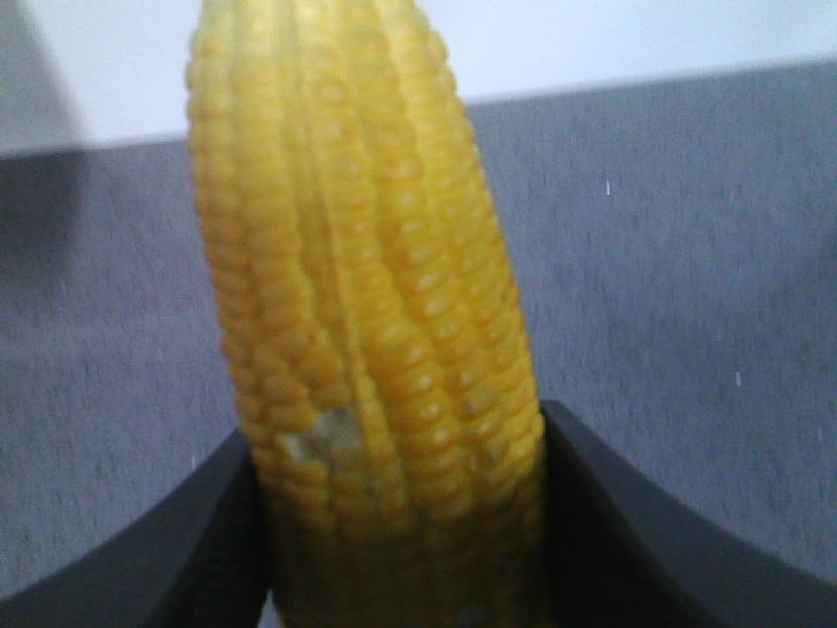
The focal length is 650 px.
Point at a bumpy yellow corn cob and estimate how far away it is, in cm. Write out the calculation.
Position in the image: (375, 346)
Endpoints: (224, 340), (514, 285)
Size in pixels = √((514 − 224)² + (340 − 285)²) = 295 px
True size ≈ 4.3 cm
Depth = focal length × true size ÷ size in pixels = 650 × 4.3 ÷ 295 = 9.5 cm
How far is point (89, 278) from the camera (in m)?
0.50
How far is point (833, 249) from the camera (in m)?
0.47
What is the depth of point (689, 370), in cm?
42.6
